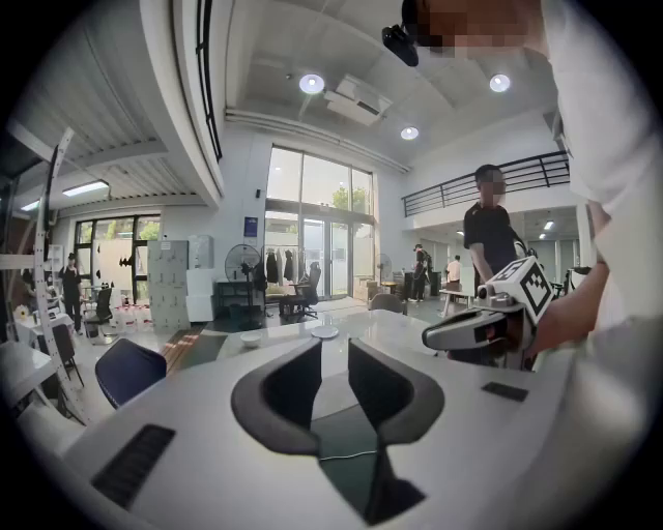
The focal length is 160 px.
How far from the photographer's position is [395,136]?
13.809ft

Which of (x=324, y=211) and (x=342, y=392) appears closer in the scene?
(x=342, y=392)

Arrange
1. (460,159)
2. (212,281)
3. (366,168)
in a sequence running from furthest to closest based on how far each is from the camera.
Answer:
(366,168)
(460,159)
(212,281)

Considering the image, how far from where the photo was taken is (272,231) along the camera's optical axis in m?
3.710

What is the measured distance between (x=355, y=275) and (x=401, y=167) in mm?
4367

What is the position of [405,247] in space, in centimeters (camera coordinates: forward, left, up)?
(549.6, -267.1, 61.2)

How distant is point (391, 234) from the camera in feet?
17.023

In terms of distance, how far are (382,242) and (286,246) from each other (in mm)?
3065

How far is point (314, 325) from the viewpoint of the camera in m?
0.950

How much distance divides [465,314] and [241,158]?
459.0 centimetres

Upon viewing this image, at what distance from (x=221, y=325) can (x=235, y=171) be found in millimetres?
3381

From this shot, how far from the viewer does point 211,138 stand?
2.050m

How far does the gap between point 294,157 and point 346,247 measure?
10.149ft

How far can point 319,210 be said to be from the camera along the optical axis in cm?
432.5

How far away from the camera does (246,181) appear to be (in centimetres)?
315.4

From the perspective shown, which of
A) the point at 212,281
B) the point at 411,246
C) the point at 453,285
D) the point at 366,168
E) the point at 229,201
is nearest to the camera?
the point at 453,285

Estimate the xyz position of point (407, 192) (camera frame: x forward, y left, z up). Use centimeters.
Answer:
(533.7, -282.1, 276.8)

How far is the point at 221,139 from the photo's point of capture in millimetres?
2743

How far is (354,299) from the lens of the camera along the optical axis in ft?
14.667

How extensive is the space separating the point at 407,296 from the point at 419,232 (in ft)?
9.279

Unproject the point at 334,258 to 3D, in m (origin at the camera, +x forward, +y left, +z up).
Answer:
(4.604, -0.014, 0.180)

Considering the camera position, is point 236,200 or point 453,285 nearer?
point 453,285

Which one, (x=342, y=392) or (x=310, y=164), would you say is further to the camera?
(x=310, y=164)
